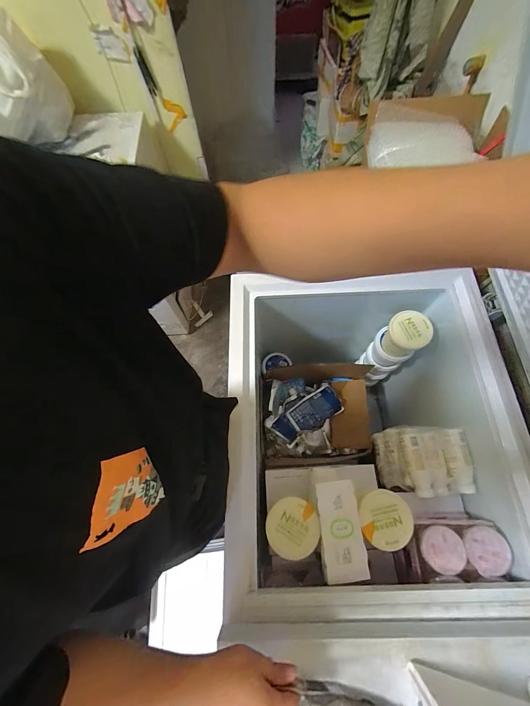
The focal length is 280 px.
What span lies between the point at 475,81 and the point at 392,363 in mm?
856

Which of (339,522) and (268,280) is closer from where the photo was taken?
(339,522)

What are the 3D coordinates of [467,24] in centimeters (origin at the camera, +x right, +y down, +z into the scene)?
(64.3, -104.0, 88.4)

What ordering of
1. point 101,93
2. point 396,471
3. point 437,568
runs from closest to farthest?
point 437,568, point 396,471, point 101,93

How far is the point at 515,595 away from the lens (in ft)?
1.681

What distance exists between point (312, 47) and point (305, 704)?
302.4 centimetres

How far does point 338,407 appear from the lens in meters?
1.024

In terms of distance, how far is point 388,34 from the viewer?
88.7 centimetres

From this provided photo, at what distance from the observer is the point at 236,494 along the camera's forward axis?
2.029ft

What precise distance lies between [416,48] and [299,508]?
59.74 inches

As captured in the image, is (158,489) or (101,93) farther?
(101,93)

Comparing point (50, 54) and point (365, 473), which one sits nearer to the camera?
point (365, 473)

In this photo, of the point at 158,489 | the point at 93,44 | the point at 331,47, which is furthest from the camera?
the point at 331,47

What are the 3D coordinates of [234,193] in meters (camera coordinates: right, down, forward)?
(-0.025, -0.131, 0.229)

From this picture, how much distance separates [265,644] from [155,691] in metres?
0.194

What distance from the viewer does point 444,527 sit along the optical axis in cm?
61.7

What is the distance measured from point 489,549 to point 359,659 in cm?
36.6

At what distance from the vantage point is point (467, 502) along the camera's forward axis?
2.348 feet

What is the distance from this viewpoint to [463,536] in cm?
60.8

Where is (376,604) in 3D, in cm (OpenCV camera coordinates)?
(20.6, 46.5, 51.5)

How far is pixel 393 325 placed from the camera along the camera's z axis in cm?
81.4

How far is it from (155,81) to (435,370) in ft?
5.224

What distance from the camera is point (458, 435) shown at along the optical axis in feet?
2.313
